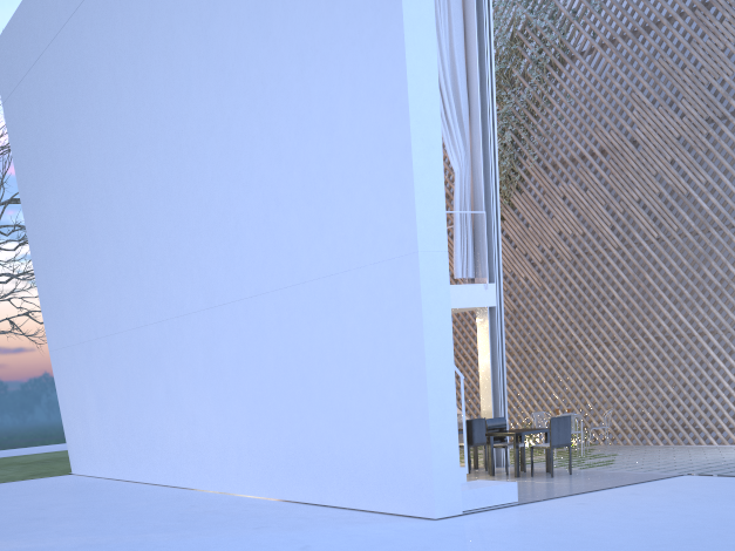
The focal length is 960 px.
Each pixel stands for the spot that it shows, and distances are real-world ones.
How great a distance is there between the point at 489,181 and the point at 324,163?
2253mm

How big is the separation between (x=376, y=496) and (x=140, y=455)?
4.37 m

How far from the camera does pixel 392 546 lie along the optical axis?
4722 mm

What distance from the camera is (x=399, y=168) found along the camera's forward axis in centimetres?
575

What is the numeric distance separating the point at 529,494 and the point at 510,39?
550 centimetres

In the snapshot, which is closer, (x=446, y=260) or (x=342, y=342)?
(x=446, y=260)

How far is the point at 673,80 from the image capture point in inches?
360

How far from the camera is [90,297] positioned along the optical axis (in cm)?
1045

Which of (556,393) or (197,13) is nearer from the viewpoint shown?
(197,13)

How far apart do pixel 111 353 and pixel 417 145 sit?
5363mm

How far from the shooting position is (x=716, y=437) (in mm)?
8578

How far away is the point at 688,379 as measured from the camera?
8.81m

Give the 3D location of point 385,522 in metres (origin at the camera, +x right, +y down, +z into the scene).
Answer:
(0.10, 1.30, 5.60)

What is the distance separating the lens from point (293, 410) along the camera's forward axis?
6.91 metres

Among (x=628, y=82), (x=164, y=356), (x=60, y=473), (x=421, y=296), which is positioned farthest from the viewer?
(x=60, y=473)

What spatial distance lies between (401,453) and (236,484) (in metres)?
2.46

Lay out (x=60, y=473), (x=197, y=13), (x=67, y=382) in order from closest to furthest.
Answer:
(x=197, y=13) → (x=67, y=382) → (x=60, y=473)

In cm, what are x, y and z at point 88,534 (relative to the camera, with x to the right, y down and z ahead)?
(-182, 153, 624)

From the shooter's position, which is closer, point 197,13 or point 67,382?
point 197,13

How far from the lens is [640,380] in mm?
9177

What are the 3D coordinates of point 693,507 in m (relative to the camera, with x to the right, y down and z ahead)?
(1.75, 1.12, 5.17)

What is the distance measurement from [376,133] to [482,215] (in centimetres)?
250

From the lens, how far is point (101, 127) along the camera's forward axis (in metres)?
9.63
